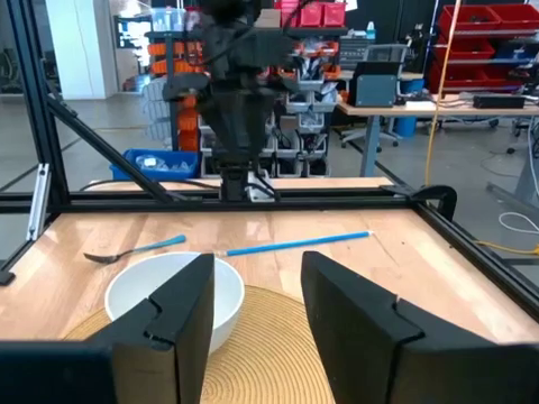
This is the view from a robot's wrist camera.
Depth estimate for the white bowl @ (136, 282), please. [mm] Digits only.
442
how far is the white bowl @ (136, 282) off the gripper centerline, left or right in mm?
116 to the left
